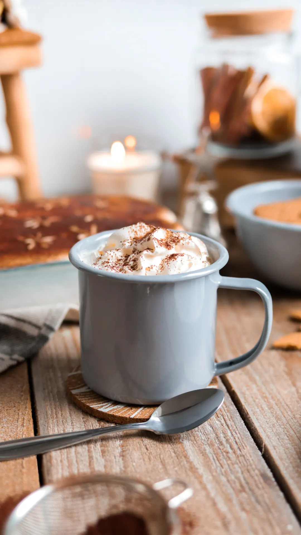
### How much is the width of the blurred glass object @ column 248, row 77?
To fit around the blurred glass object @ column 248, row 77, the fingers should spread 0.100 m.

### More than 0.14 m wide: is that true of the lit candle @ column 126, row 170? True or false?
false

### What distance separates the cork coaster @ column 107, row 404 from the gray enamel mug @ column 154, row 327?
Measured in 3D, the distance from the cork coaster @ column 107, row 404 to the gray enamel mug @ column 154, row 327 is 0.061 m.

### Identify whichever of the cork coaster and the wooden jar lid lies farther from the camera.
Between the cork coaster and the wooden jar lid, the more distant from the lens is the wooden jar lid.

